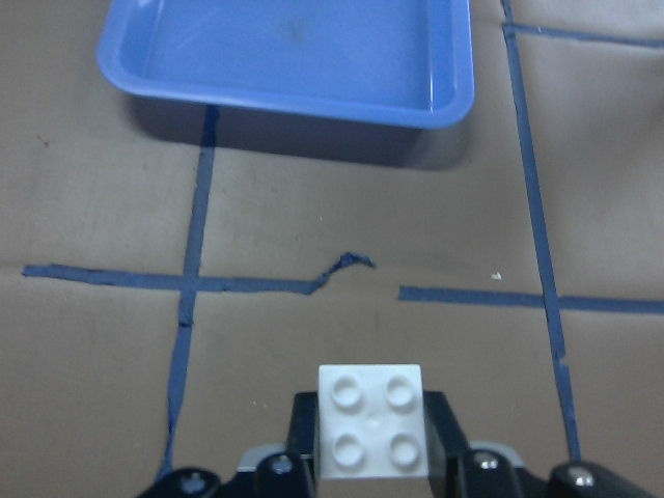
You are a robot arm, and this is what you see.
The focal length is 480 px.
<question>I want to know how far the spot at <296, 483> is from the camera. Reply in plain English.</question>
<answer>In this image, the depth of the spot at <296, 483> is roughly 103 mm.</answer>
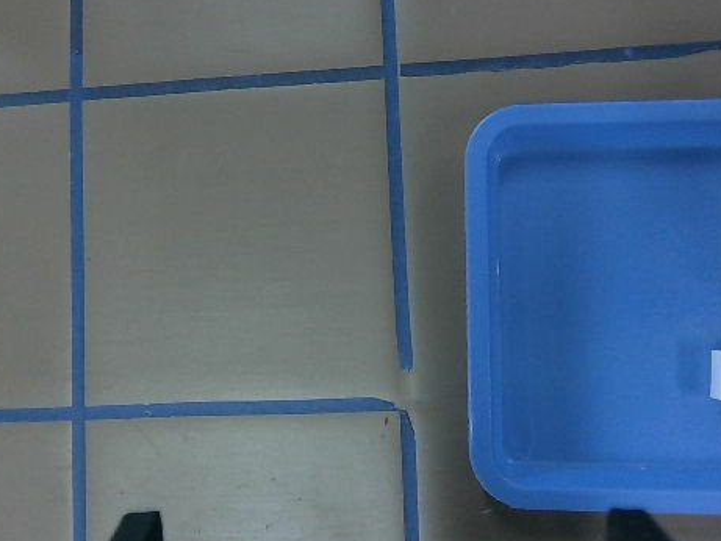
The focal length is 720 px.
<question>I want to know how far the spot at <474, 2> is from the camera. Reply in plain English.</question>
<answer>In this image, the depth of the spot at <474, 2> is roughly 528 mm.</answer>
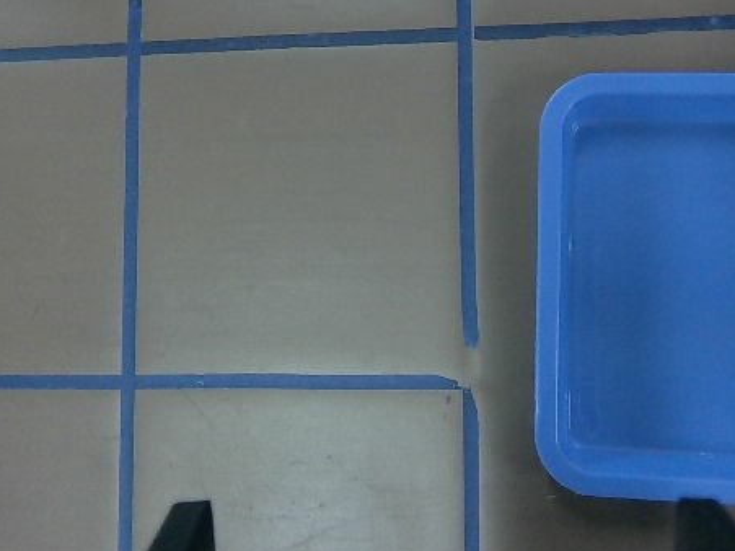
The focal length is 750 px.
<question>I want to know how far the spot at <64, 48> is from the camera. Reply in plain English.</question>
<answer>In this image, the depth of the spot at <64, 48> is roughly 561 mm.</answer>
